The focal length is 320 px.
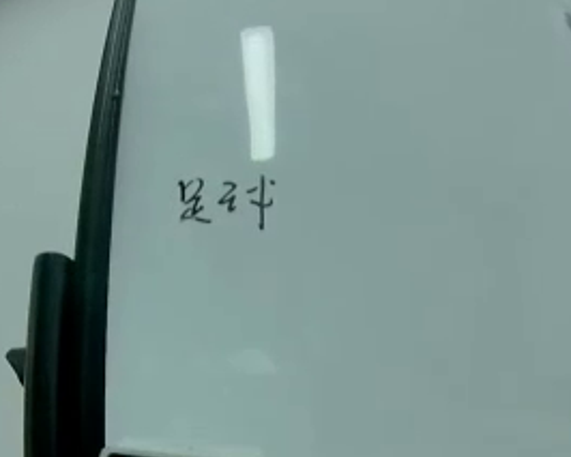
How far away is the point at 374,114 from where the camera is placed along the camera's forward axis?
0.634 ft

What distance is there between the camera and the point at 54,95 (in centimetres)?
68.0

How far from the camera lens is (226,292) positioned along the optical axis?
140mm

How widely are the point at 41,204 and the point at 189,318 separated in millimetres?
577

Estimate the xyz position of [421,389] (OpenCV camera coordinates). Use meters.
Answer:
(0.060, 0.061, 0.125)

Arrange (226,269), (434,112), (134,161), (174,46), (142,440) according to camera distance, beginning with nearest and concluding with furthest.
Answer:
(142,440), (226,269), (134,161), (434,112), (174,46)

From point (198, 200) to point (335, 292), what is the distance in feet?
0.257

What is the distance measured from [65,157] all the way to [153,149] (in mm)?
550

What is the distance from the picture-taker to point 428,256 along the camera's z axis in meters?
0.155

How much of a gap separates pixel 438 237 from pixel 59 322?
18.3cm

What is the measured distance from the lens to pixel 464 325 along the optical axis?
0.142 metres

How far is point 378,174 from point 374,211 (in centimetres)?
2.1

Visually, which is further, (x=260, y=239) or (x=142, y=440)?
(x=260, y=239)

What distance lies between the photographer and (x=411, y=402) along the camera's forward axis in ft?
0.403

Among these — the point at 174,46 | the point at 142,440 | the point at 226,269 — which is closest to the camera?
the point at 142,440

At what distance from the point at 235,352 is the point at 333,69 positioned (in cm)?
17.7

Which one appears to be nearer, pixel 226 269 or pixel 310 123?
pixel 226 269

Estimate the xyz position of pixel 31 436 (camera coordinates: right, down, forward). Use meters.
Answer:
(-0.109, 0.086, 0.092)

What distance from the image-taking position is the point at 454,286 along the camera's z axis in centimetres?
15.0

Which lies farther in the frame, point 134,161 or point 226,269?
point 134,161

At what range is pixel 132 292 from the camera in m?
0.137

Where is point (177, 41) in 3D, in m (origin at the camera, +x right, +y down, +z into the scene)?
(-0.067, -0.136, 0.223)

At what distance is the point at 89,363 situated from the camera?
11.7 cm
